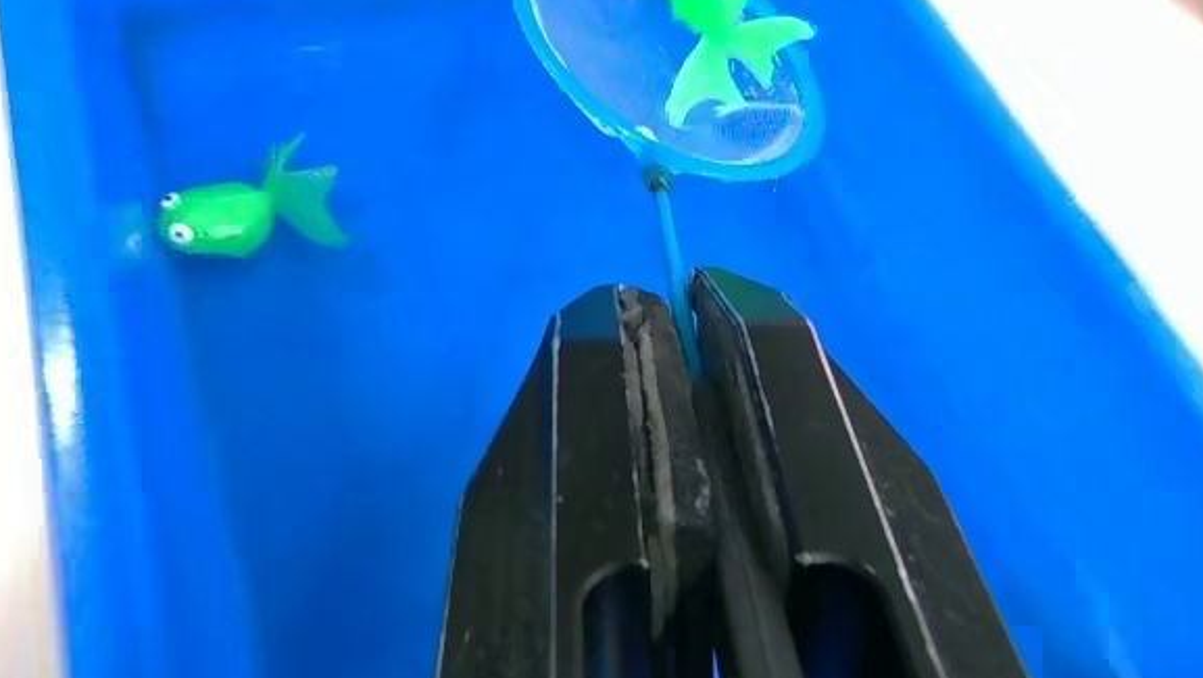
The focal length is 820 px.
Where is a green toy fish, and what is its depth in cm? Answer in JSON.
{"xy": [226, 218], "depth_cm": 16.5}
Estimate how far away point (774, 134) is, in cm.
16.0
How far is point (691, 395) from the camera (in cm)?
7.2
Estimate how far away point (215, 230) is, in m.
0.164
